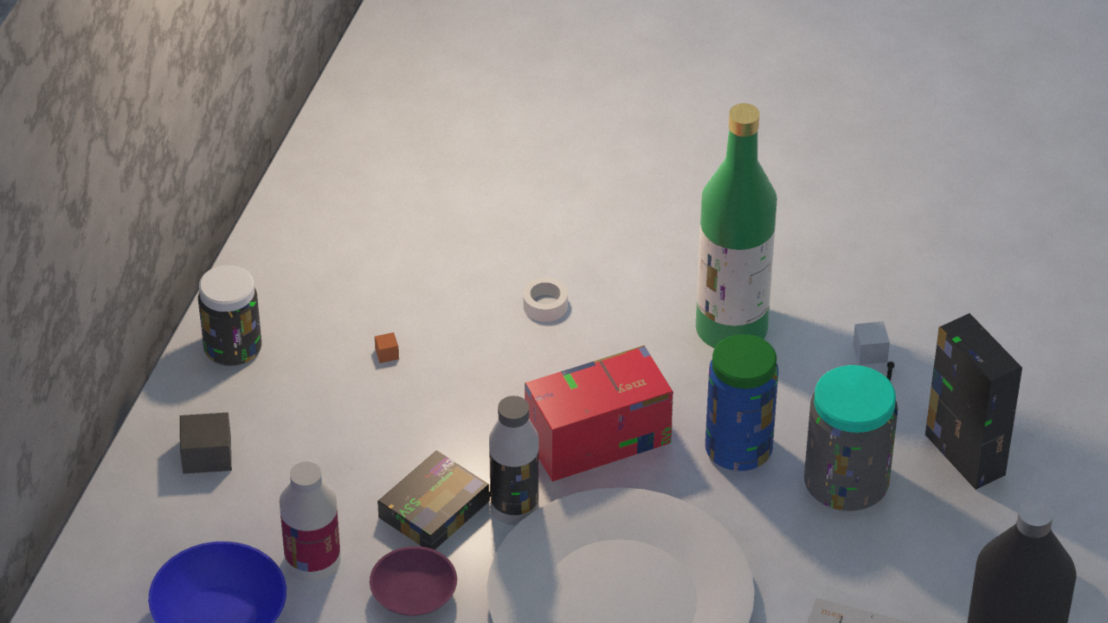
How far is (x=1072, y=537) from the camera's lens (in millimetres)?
3114

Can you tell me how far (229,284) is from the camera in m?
3.220

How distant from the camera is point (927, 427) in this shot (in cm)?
319.6

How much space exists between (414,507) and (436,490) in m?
0.031

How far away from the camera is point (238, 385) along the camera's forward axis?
325.5 centimetres

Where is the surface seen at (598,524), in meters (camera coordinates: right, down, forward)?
(0.044, 0.210, 3.113)

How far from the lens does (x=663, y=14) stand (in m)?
3.661

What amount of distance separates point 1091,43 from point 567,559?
3.204 ft

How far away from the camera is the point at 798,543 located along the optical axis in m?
3.108

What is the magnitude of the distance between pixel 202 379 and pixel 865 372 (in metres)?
0.688

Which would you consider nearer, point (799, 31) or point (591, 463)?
point (591, 463)

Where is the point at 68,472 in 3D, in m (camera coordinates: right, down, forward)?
(-0.486, 0.162, 3.171)

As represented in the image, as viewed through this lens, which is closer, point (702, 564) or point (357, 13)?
point (702, 564)

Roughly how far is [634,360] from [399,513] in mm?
286

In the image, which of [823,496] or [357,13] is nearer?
[823,496]

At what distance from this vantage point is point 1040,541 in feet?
8.968

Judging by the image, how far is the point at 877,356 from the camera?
326.9 cm
